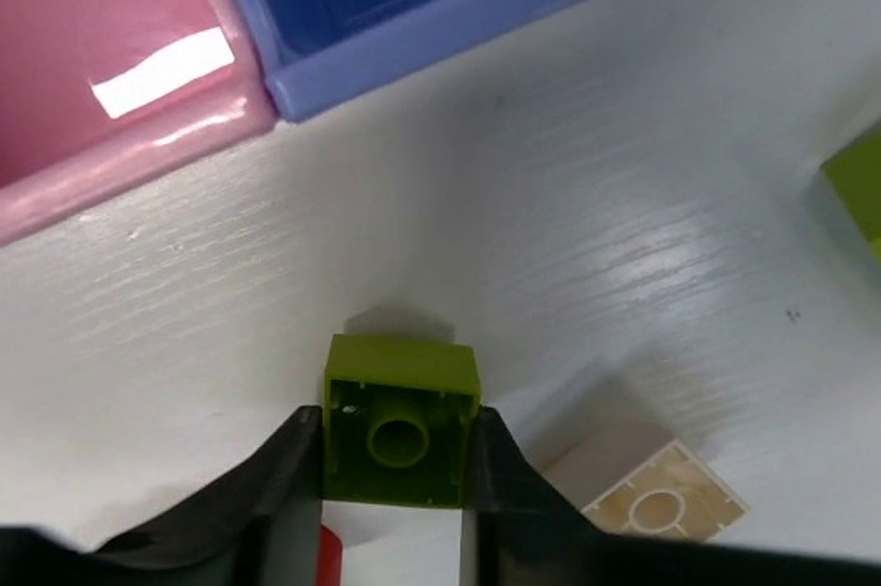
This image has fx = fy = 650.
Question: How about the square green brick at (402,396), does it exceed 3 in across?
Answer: Nope.

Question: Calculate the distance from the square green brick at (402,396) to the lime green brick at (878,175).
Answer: ~4.0 in.

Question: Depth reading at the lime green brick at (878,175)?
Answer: ~4.8 in.

